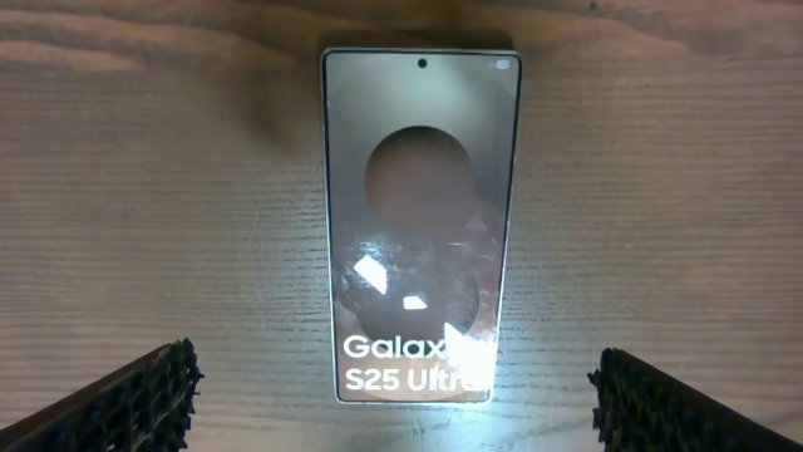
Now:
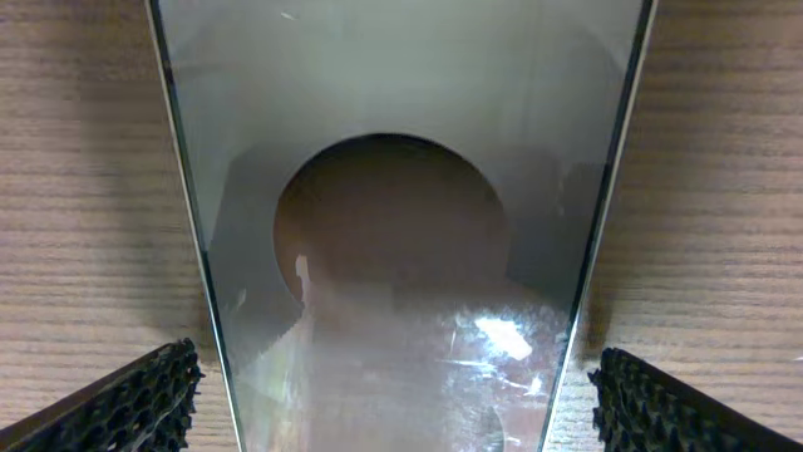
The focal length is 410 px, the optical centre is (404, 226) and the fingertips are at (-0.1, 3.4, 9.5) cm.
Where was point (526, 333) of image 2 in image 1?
[486, 224]
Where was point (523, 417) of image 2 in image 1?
[488, 277]
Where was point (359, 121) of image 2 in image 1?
[406, 120]
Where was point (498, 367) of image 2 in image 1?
[474, 246]
